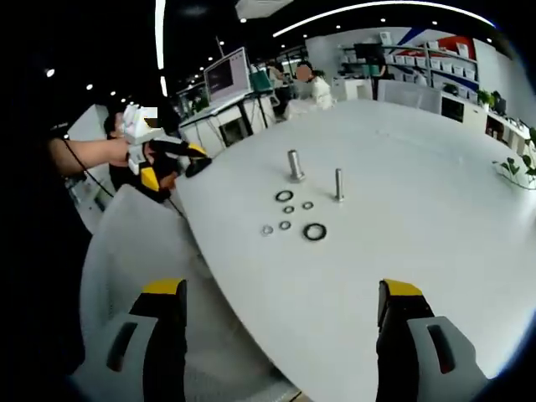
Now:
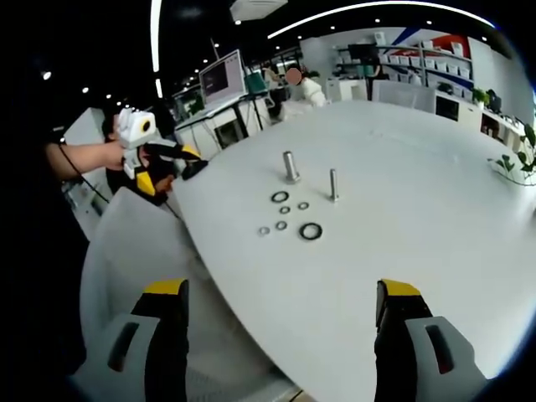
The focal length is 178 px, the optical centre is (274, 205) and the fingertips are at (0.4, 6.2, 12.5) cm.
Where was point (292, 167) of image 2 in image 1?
[297, 166]
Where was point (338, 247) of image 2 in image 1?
[342, 248]
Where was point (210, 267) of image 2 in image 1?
[212, 266]
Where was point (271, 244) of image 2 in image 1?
[275, 244]
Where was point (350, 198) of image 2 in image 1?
[355, 198]
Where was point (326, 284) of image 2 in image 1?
[329, 286]
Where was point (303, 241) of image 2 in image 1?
[306, 241]
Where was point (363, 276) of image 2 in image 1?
[366, 278]
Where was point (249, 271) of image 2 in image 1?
[250, 271]
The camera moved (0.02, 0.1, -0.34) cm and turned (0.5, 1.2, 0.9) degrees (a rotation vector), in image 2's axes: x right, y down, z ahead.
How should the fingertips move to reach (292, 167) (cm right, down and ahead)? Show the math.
Match in image 1: (297, 166)
Lens distortion: small
Without the rotation = (297, 166) rotated by (-0.5, -1.2, -0.9) degrees = (293, 167)
Shift in x = 293 - 292 = 1 px, too small to triangulate
Depth ≈ 34.2 cm
Right of the camera = (x - centre x) * depth / focal length = (292 - 274) * 34.2 / 178 = 3.5 cm
Down from the camera = (y - centre y) * depth / focal length = (167 - 205) * 34.2 / 178 = -7.3 cm
From the fingertips = (right, down, depth) - fingertips = (3.5, -7.3, 34.2) - (0.4, 6.2, 12.5) = (3.1, -13.5, 21.7) cm
Between the fingers? no
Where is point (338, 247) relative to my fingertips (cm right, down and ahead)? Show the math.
Match in image 1: (342, 248)
Lens distortion: small
Without the rotation = (342, 248) rotated by (-0.5, -1.2, -0.9) degrees = (339, 248)
Shift in x = 339 - 338 = 1 px, too small to triangulate
Depth ≈ 22.4 cm
Right of the camera ≈ 8.7 cm
Down from the camera ≈ 5.7 cm
From the fingertips = (right, down, depth) - fingertips = (8.7, 5.7, 22.4) - (0.4, 6.2, 12.5) = (8.3, -0.5, 9.9) cm
Between the fingers? no
